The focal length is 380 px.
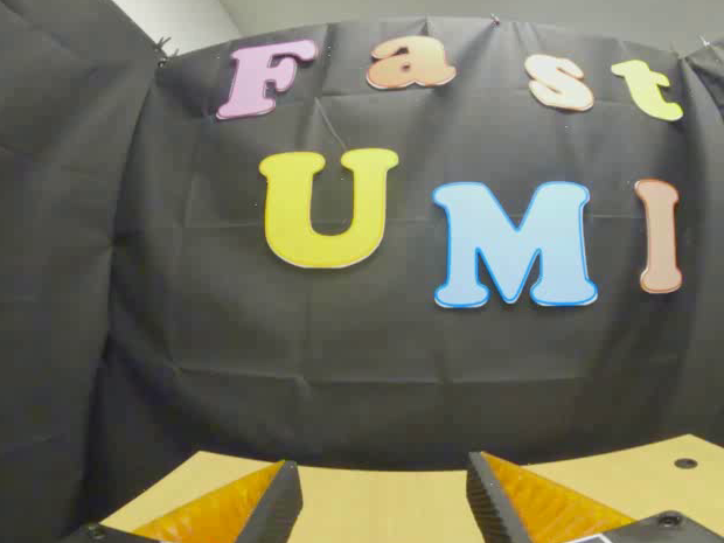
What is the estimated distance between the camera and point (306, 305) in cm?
99.0

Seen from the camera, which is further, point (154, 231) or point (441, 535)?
point (154, 231)

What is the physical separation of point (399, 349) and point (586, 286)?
55.5 centimetres

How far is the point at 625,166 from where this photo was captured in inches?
35.99

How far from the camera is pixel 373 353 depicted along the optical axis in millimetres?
958

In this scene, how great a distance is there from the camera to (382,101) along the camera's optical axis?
41.61 inches

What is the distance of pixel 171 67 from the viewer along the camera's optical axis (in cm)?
112.3

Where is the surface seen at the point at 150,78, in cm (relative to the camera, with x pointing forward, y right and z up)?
(112.8, -84.4, 88.7)

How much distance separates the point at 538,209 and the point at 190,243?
998mm

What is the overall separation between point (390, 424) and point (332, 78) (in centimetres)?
120.7

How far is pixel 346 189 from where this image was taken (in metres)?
1.03

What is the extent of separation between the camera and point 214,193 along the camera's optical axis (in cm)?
104.8

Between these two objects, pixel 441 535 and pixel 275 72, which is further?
pixel 275 72

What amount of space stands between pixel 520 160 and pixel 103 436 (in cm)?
169.9

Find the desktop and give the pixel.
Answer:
(719, 500)

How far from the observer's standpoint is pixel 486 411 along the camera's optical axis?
0.87m

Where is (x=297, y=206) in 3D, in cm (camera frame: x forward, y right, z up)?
(102.0, -18.1, 20.9)

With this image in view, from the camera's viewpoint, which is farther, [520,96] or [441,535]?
[520,96]
